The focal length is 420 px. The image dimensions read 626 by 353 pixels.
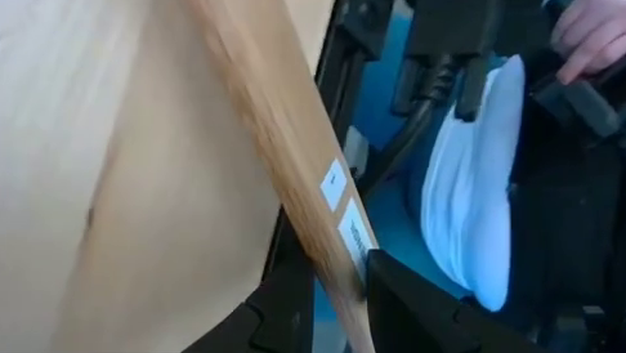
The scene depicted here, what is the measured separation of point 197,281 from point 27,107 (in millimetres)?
50

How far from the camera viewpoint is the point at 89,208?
0.07m

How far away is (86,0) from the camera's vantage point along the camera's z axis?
7.2 centimetres

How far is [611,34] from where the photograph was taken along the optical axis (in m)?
0.22

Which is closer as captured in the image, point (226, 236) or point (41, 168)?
point (41, 168)

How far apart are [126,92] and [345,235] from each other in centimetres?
5.3

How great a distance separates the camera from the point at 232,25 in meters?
0.07

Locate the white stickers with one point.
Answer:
(349, 215)

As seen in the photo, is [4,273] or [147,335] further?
[147,335]

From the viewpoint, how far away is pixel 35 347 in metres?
0.07

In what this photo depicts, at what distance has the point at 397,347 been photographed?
7.5cm

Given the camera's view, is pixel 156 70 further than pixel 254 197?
No

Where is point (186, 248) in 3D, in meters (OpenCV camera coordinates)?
(-0.028, 0.016, 0.091)

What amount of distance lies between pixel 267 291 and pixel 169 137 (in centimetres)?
3.8

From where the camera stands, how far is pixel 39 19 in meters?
0.07

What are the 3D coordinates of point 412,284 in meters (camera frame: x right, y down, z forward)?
(0.019, 0.021, 0.081)

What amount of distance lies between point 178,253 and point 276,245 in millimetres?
32

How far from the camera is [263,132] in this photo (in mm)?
77
